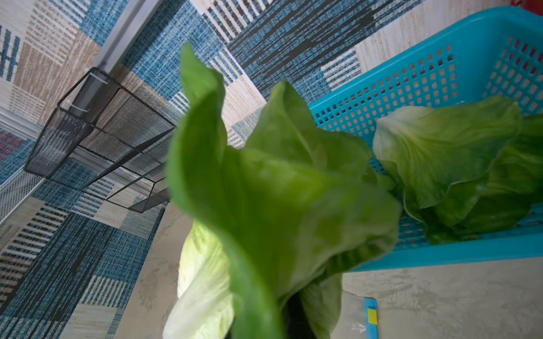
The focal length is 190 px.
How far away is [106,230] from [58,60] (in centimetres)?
50.1

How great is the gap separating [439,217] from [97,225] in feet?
2.932

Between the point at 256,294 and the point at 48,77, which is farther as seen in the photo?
the point at 48,77

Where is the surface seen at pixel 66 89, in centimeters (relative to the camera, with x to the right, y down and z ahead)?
(-50.6, -18.4, 47.6)

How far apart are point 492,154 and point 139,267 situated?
3.071 feet

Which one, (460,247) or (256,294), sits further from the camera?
(460,247)

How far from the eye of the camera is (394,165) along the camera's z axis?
23.5 cm

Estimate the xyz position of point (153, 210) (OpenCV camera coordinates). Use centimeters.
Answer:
(-49.2, 16.9, 81.4)

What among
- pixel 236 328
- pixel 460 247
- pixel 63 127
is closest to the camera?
pixel 236 328

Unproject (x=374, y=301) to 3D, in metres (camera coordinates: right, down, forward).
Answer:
(0.133, 0.157, 0.240)

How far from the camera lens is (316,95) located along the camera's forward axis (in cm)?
45.2

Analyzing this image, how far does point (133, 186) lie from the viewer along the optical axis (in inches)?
29.88

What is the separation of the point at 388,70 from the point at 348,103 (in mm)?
69

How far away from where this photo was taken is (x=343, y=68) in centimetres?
40.4

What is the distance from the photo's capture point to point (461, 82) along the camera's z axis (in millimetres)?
278

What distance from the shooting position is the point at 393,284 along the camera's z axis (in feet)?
0.781

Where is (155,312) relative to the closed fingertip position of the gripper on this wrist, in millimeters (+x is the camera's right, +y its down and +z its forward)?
(-285, 290, 386)

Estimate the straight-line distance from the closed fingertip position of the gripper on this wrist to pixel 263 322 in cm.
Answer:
3.6

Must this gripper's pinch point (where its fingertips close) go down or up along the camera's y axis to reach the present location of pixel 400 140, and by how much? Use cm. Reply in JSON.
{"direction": "up", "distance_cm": 8.1}

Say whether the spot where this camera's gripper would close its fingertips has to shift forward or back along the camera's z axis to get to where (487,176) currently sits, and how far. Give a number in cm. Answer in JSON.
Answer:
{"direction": "forward", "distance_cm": 6.4}

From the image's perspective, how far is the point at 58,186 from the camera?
60.0 centimetres

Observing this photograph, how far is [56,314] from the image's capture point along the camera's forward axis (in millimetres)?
522

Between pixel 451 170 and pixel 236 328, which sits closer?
pixel 236 328

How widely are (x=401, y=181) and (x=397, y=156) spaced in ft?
0.100

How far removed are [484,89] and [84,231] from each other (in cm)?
100.7

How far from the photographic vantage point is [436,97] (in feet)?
0.979

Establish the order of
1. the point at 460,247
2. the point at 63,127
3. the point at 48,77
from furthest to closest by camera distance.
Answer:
the point at 48,77, the point at 63,127, the point at 460,247
